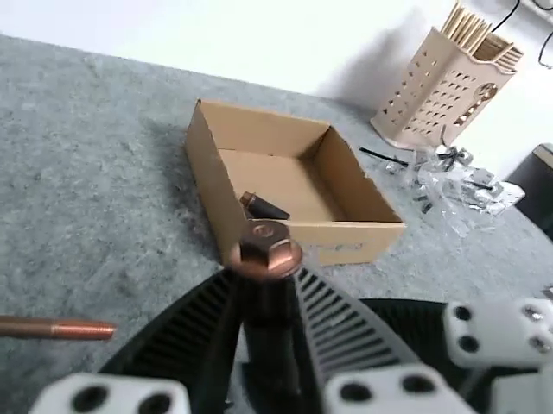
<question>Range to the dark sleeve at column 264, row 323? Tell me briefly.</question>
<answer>Close to 4.4 in.</answer>
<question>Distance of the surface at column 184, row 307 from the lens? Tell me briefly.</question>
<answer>About 4.0 in.</answer>
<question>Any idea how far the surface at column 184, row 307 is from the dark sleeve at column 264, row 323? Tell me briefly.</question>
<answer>The distance is about 1.0 in.</answer>
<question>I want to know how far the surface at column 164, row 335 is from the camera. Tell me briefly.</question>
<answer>3.6 in or so.</answer>
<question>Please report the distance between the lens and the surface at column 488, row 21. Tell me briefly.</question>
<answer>Estimated at 22.6 in.</answer>
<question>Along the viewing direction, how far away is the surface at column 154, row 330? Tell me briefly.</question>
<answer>3.6 in or so.</answer>
